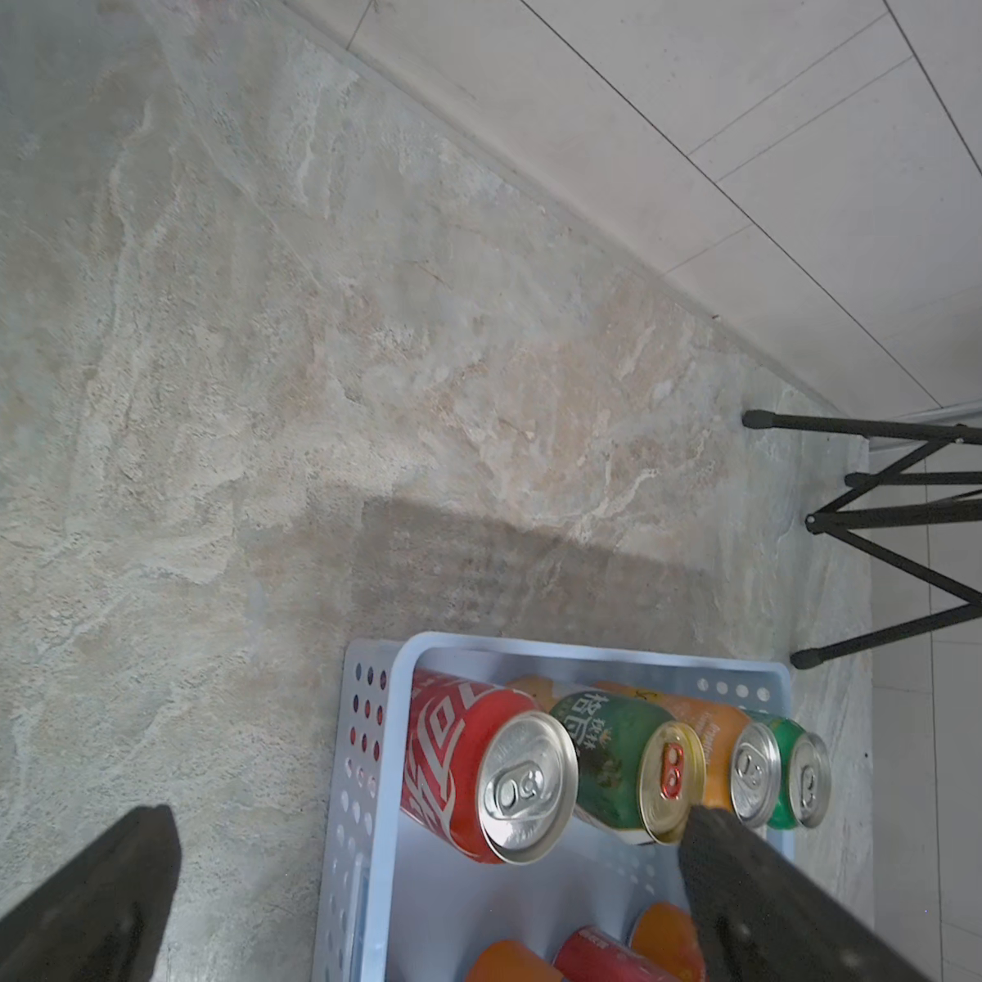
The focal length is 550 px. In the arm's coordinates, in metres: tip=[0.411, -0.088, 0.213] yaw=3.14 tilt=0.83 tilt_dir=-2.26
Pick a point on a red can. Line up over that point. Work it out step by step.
Red can: at (460, 759)
Spot straight below the gripper: (192, 684)
Error right in the picture ≈ 0.075 m
Error up in the picture ≈ -0.021 m
Picture right, in the arm's axes = (cos(yaw), sin(yaw)) = (cos(3.14), sin(3.14)) = (-1.000, 0.002)
Picture up, in the arm's axes = (-sin(yaw), cos(yaw)) = (-0.002, -1.000)
Move = error right · picture right + error up · picture up = 0.075 · (-1.000, 0.002) + (-0.021) · (-0.002, -1.000) = (-0.075, 0.021) m
New position = tip + move = (0.411, -0.088) + (-0.075, 0.021) = (0.336, -0.067) m
Distance to move = √((-0.075)² + 0.021²) = 0.078 m
Lined up to begin with (within 0.02 m)? 0.078 ≥ 0.02, so no
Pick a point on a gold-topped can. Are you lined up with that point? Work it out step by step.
Gold-topped can: at (603, 759)
Spot straight below the gripper: (192, 684)
Error right in the picture ≈ 0.166 m
Error up in the picture ≈ -0.036 m
Picture right, in the arm's axes = (cos(yaw), sin(yaw)) = (cos(3.14), sin(3.14)) = (-1.000, 0.002)
Picture up, in the arm's axes = (-sin(yaw), cos(yaw)) = (-0.002, -1.000)
Move = error right · picture right + error up · picture up = 0.166 · (-1.000, 0.002) + (-0.036) · (-0.002, -1.000) = (-0.166, 0.036) m
New position = tip + move = (0.411, -0.088) + (-0.166, 0.036) = (0.245, -0.052) m
Distance to move = √((-0.166)² + 0.036²) = 0.170 m
Lined up (within 0.02 m)? 0.170 ≥ 0.02, so no
